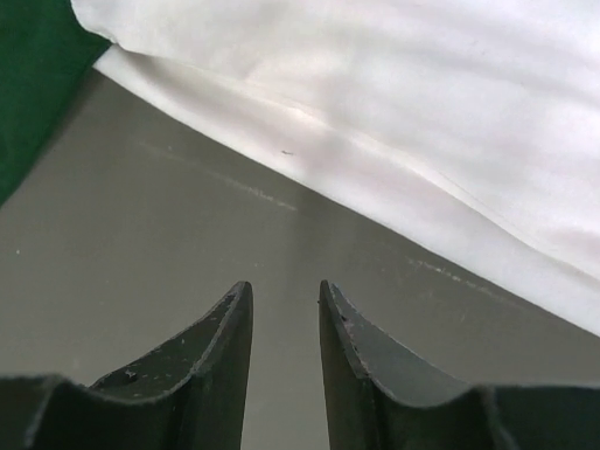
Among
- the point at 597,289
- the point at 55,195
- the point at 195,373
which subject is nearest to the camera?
the point at 195,373

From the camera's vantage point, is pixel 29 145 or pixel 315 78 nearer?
pixel 315 78

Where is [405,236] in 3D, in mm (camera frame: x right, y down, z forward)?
(46, 5, 199)

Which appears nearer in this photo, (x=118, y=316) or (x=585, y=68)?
(x=585, y=68)

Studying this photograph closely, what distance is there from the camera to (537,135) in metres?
0.170

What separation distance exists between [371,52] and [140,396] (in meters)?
0.145

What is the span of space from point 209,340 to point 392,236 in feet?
0.405

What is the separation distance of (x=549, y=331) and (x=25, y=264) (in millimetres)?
248

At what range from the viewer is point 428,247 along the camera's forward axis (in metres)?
0.193

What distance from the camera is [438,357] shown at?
0.208 meters

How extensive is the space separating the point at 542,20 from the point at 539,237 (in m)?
0.081

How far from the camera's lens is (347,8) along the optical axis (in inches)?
6.38

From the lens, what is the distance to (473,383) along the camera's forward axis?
20.9cm

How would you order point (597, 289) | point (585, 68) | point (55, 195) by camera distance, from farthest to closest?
point (55, 195) > point (597, 289) > point (585, 68)

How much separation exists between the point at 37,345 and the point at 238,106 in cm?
16.3

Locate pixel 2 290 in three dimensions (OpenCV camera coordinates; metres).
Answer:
(-0.150, 0.033, 0.228)

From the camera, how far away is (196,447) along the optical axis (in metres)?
0.058

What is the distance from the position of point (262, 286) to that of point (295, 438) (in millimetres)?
81

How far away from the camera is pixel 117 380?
0.234 feet

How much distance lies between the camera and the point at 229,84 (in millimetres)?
181

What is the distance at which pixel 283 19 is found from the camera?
0.165 meters

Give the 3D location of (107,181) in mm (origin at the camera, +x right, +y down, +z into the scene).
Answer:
(-88, -20, 209)
